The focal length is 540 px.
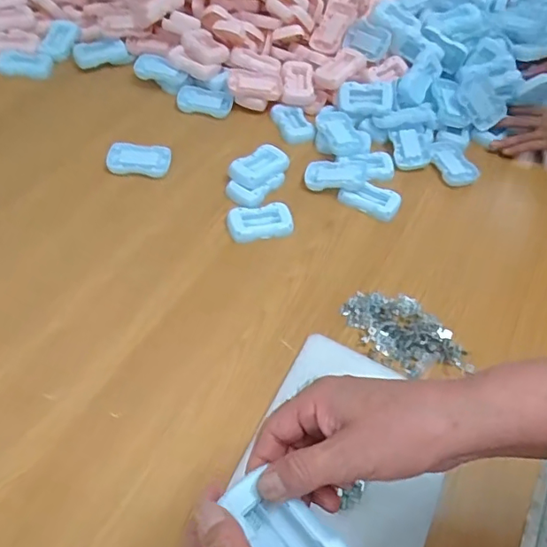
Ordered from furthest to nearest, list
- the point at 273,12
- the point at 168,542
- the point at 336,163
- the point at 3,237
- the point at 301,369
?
1. the point at 273,12
2. the point at 336,163
3. the point at 3,237
4. the point at 301,369
5. the point at 168,542

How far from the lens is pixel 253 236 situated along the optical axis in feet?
2.401

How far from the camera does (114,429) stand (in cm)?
56.3

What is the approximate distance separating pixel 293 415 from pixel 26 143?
0.668m

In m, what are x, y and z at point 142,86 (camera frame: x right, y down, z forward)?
(-0.225, -0.320, 0.916)

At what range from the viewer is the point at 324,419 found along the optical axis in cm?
32.3

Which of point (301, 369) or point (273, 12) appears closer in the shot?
point (301, 369)

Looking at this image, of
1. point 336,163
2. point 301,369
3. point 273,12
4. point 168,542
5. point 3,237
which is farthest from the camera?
point 273,12

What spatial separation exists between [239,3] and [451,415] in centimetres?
88.1

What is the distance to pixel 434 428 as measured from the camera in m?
0.300

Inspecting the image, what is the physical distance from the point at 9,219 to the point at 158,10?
18.03 inches

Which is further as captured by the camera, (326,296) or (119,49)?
(119,49)

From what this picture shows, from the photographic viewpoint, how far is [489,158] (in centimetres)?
89.7

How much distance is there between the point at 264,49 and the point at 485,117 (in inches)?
15.55

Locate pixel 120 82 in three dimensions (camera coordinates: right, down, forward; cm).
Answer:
(-25.9, -32.3, 90.8)

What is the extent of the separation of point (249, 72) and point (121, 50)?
23.4 centimetres

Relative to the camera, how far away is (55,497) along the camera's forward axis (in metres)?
0.526

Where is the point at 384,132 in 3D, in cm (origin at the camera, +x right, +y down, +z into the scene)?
(18.3, -23.2, 88.2)

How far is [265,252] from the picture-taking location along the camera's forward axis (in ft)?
2.351

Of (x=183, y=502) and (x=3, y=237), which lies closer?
(x=183, y=502)

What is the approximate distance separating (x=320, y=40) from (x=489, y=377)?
2.583 ft

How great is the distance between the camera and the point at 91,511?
0.522 m

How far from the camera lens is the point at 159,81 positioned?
91.0cm
